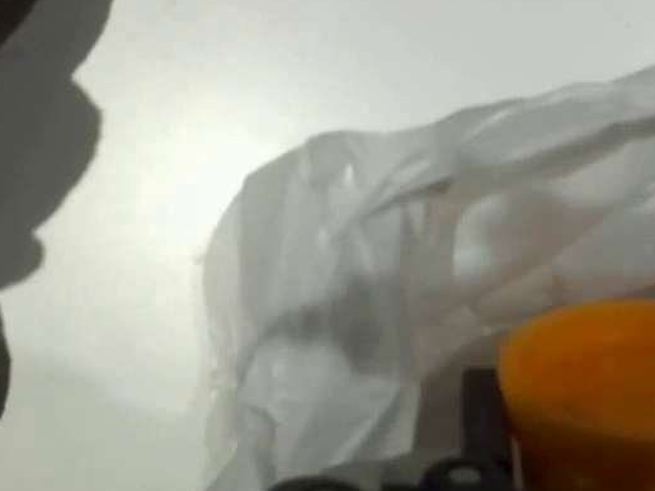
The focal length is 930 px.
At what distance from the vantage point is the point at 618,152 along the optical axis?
19.1 centimetres

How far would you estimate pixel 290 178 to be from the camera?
0.22 metres

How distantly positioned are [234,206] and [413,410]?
6.5 centimetres

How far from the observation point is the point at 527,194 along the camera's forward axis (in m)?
0.19

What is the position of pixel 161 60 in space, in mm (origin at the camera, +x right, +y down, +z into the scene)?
(-38, -43, 228)

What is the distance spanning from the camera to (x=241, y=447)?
21.5cm

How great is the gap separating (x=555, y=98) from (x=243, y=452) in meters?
0.11

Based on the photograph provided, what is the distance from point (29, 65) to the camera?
232mm

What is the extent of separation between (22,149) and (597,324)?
0.467ft

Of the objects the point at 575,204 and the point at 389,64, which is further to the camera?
the point at 389,64

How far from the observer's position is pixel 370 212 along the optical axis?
199 millimetres

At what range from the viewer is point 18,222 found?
234 mm

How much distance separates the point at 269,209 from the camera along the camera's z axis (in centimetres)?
21.7

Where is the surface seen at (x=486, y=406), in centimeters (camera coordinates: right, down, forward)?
(2.5, 2.6, 14.5)

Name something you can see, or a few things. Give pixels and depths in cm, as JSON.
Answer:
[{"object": "orange-lidded tub", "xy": [646, 461], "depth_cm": 12.8}, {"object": "bag", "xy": [326, 232], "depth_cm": 20.2}]

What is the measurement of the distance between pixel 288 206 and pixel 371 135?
0.03 metres

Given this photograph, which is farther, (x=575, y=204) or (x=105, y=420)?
(x=105, y=420)
